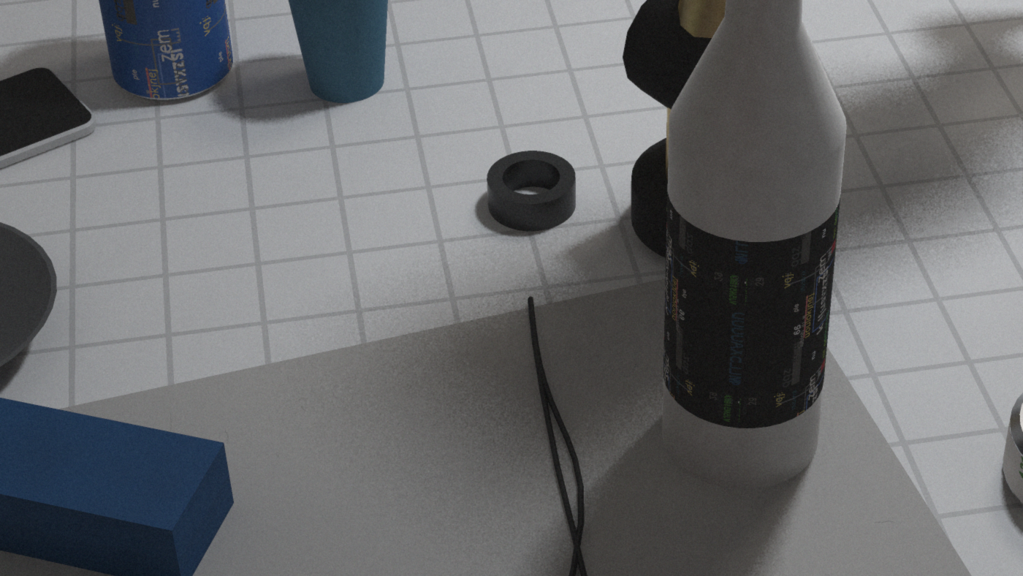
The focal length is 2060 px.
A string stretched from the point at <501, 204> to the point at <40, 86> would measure 31 centimeters.
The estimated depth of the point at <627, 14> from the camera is 130 centimeters.
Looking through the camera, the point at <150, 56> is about 122 centimeters away.
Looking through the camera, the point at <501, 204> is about 113 centimeters away.
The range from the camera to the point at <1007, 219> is 113 centimeters.
